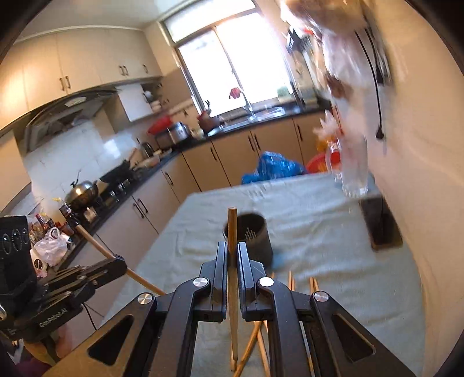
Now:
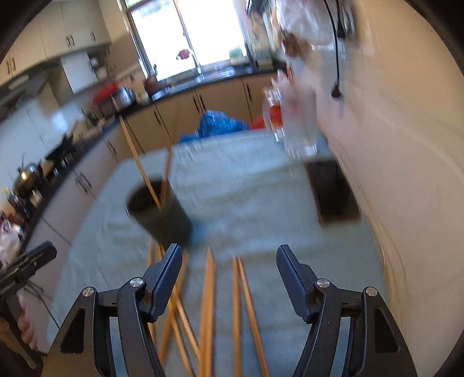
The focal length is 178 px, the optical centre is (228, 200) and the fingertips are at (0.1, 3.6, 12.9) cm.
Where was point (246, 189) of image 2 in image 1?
[314, 223]
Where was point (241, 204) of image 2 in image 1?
[312, 236]
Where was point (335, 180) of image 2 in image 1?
[382, 213]
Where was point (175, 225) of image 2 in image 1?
[264, 253]
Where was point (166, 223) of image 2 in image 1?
[259, 249]
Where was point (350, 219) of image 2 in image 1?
[395, 246]
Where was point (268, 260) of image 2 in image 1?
[337, 279]
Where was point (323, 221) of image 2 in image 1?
[375, 248]
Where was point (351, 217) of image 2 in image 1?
[396, 245]
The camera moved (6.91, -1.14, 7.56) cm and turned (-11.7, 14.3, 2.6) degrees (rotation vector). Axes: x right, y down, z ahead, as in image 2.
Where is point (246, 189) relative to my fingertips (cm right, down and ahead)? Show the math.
Match in image 1: (314, 223)
Lens distortion: too large to triangulate
Depth ≈ 34.4 cm
Right of the camera = (x − centre x) × depth / focal length = (246 − 228) × 34.4 / 178 = 3.5 cm
Down from the camera = (y − centre y) × depth / focal length = (189 − 200) × 34.4 / 178 = -2.1 cm
From the fingertips = (right, down, depth) − fingertips = (3.5, -2.1, 34.4) − (0.1, 3.6, 12.9) = (3.4, -5.7, 21.5) cm
Would closing now pinch that exact spot? no
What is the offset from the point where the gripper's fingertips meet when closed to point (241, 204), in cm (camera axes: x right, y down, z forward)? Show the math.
Match in image 1: (312, 236)
Lens distortion: too large to triangulate
Depth ≈ 32.2 cm
Right of the camera = (x − centre x) × depth / focal length = (241 − 228) × 32.2 / 178 = 2.4 cm
Down from the camera = (y − centre y) × depth / focal length = (204 − 200) × 32.2 / 178 = 0.7 cm
From the fingertips = (right, down, depth) − fingertips = (2.4, 0.7, 32.2) − (0.1, 3.6, 12.9) = (2.3, -2.9, 19.3) cm
Would closing now pinch that exact spot? no
